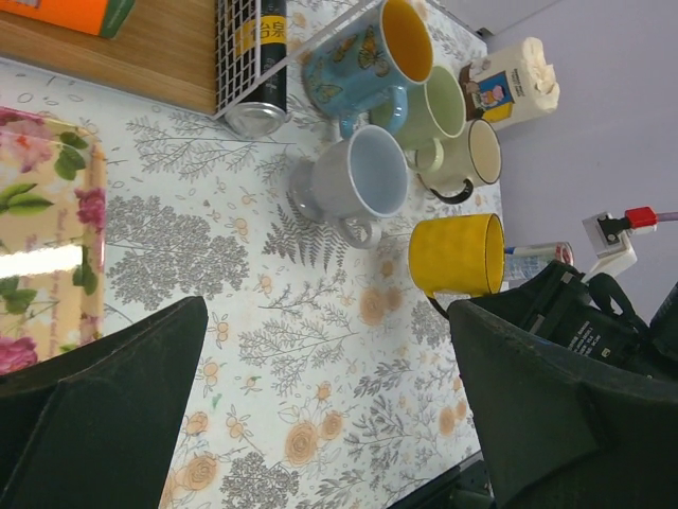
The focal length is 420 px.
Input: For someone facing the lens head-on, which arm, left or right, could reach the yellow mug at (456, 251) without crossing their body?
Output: left
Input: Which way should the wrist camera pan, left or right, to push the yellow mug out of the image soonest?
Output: left
